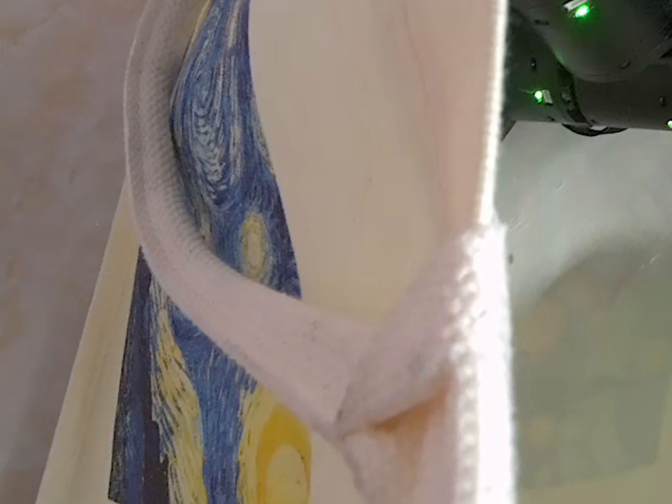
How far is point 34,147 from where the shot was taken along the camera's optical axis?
411 mm

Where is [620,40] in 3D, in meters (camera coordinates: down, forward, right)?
(-0.062, 0.176, 0.088)

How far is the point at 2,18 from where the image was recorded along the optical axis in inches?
17.30

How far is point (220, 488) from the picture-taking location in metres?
0.182

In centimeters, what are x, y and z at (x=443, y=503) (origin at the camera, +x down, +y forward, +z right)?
(2.7, 7.1, 1.3)

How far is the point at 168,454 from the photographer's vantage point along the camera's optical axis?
208 millimetres

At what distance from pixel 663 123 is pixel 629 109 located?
13 millimetres

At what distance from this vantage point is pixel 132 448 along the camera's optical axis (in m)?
0.232

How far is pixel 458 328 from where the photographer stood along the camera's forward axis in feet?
0.242

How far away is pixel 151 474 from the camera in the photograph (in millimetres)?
218

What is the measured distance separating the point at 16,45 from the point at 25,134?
60mm

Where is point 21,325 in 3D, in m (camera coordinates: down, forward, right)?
(0.035, 0.376, -0.159)

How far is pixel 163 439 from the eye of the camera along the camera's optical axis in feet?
0.692

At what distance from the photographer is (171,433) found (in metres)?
0.206

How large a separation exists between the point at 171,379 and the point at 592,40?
16.2 centimetres
